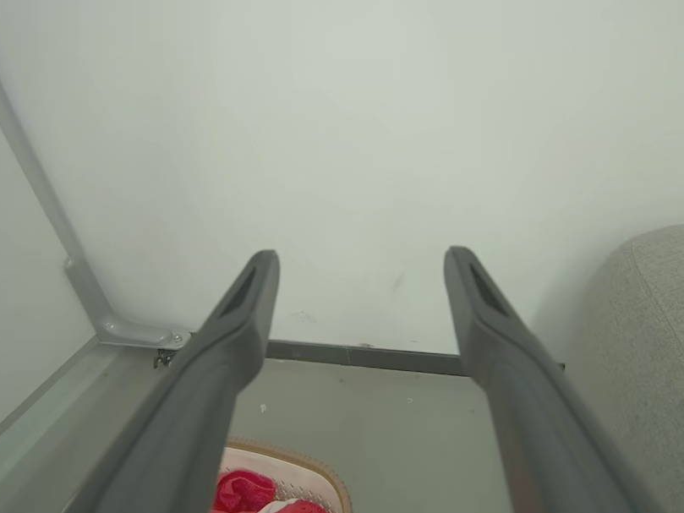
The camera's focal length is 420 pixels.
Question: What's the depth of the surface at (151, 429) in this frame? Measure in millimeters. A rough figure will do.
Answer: Approx. 65 mm

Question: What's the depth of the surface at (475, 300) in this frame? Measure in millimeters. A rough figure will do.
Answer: Approx. 88 mm

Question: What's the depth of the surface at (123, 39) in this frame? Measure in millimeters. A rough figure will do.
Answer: Approx. 543 mm

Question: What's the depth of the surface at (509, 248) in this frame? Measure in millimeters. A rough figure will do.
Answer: Approx. 565 mm

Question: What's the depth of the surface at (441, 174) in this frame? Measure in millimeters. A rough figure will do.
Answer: Approx. 533 mm

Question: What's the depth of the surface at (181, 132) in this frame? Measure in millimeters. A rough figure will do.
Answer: Approx. 600 mm

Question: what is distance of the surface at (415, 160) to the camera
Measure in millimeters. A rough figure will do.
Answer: Approx. 531 mm

